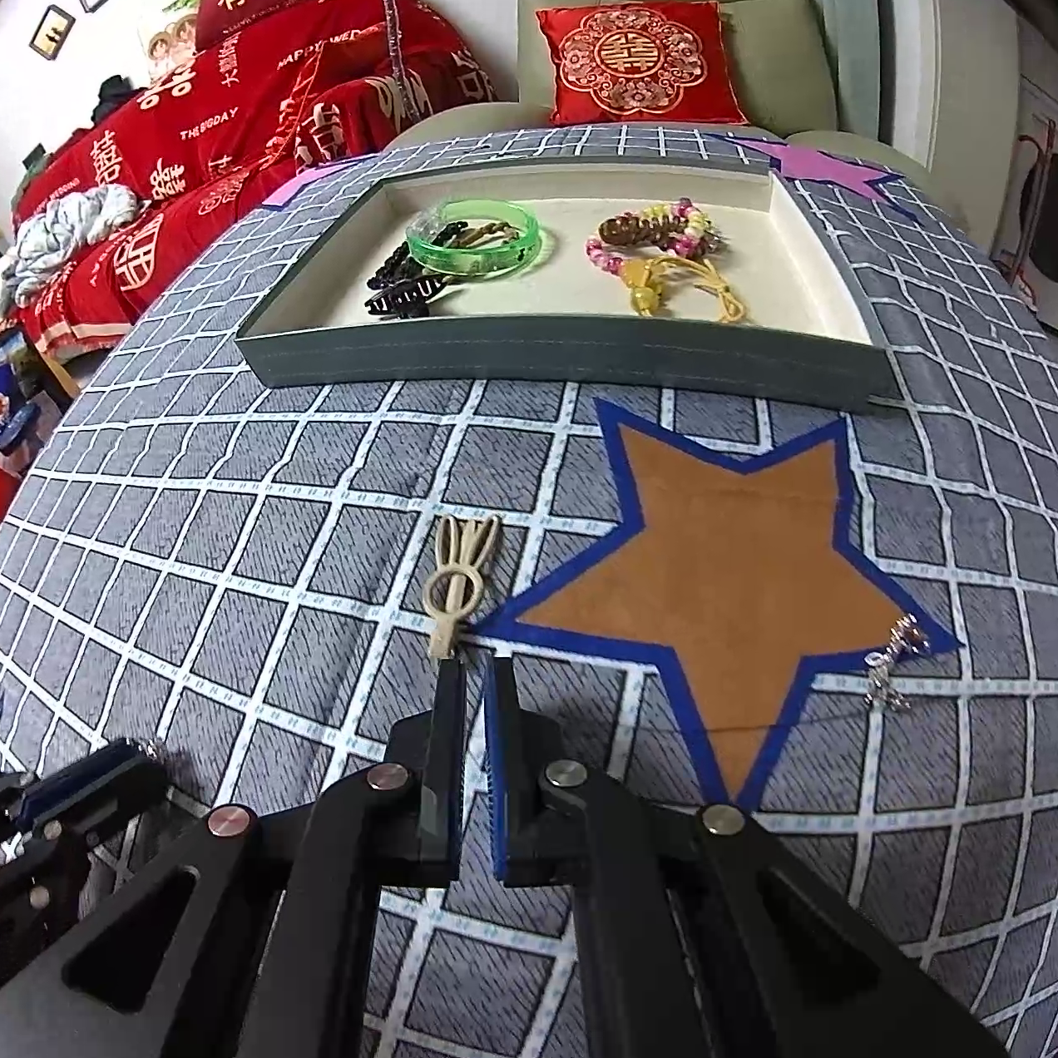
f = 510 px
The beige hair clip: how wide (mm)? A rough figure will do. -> About 20 mm
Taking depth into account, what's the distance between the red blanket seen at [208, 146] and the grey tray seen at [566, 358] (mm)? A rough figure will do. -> About 1946 mm
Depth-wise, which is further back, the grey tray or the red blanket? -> The red blanket
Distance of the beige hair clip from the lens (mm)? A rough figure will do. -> About 164 mm
